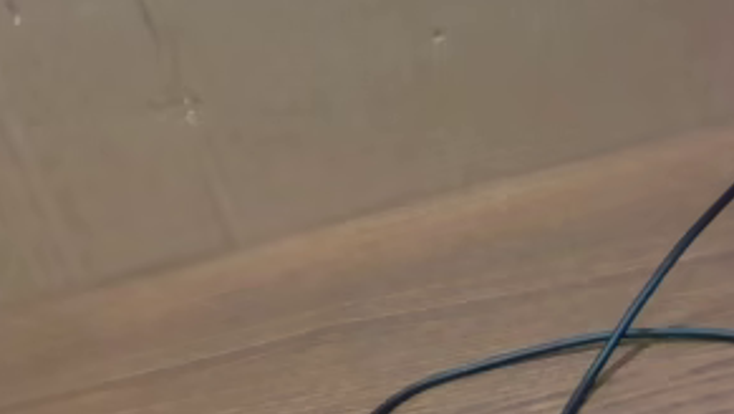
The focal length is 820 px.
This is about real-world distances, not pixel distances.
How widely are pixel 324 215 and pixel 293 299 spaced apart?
0.368 ft

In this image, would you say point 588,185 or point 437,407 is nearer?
point 437,407

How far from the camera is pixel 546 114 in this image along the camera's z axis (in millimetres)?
614

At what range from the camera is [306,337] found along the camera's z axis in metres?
0.503

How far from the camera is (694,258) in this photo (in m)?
0.470

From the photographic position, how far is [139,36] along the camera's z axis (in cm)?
59.7

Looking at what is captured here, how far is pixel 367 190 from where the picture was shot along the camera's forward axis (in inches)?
25.17

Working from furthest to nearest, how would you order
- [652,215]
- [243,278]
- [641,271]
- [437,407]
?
[243,278], [652,215], [641,271], [437,407]

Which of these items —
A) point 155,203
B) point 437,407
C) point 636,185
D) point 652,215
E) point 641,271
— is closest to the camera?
point 437,407

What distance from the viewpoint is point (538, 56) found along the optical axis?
1.963 feet

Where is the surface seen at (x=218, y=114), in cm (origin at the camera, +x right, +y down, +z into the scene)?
(-11.4, -7.0, 61.9)

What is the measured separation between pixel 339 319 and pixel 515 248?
12.0 cm

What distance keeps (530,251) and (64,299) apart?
0.386 m

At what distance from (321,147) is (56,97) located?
20.9 centimetres

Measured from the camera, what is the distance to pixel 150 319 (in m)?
0.584

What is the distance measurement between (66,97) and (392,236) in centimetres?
27.2

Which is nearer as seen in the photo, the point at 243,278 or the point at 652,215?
the point at 652,215

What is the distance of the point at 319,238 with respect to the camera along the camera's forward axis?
0.633 meters

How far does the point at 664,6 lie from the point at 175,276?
40.3 centimetres

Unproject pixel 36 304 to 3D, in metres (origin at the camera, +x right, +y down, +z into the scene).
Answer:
(-0.284, 0.083, 0.671)

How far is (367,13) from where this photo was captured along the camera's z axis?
589mm

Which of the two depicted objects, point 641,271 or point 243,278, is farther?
point 243,278

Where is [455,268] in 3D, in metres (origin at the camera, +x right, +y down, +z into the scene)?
(0.054, 0.040, 0.529)
